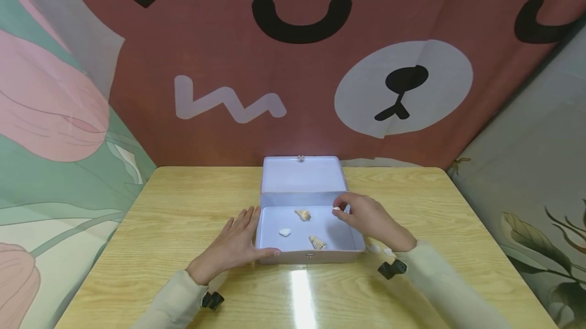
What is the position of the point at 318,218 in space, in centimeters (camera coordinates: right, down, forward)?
(7.5, 16.6, 59.5)

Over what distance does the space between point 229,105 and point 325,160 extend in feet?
1.146

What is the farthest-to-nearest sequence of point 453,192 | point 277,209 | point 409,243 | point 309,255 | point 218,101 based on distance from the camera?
1. point 453,192
2. point 277,209
3. point 218,101
4. point 309,255
5. point 409,243

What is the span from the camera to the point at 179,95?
21.16 inches

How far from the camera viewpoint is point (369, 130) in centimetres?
62.9

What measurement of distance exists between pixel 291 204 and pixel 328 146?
0.782ft

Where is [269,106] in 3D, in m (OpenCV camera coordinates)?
(-0.055, -0.167, 0.558)

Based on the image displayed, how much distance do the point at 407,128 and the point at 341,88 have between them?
0.252m

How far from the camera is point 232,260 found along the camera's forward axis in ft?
1.327

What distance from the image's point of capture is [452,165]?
2.411ft

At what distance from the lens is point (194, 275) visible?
36.9 cm

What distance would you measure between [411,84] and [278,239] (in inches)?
21.45

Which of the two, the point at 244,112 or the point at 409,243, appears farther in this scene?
the point at 244,112

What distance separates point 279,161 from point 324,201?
21.2 centimetres

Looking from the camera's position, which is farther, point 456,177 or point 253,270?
point 456,177

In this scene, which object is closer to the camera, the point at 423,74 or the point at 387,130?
the point at 423,74

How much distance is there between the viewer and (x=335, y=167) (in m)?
0.685

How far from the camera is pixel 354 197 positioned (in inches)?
17.75

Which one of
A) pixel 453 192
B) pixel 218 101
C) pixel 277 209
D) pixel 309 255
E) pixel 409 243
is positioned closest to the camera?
pixel 409 243

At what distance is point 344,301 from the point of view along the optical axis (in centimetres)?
45.4

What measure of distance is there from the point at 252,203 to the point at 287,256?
23.2 centimetres

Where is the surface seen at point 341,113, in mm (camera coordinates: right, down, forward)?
(139, -155, 590)

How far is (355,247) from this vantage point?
540 millimetres
